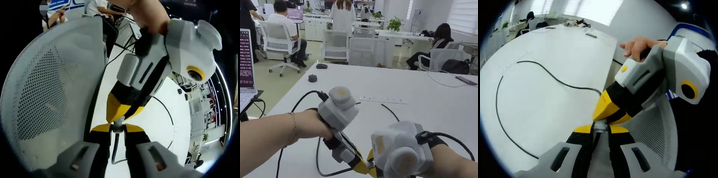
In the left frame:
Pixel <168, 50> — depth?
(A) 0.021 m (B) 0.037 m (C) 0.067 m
(C) 0.067 m
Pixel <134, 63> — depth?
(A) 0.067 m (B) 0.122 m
(A) 0.067 m
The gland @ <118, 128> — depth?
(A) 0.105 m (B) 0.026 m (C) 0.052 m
(A) 0.105 m
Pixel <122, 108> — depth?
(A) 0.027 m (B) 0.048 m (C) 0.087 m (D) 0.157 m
(C) 0.087 m
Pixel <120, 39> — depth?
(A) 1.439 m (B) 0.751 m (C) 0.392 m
(A) 1.439 m
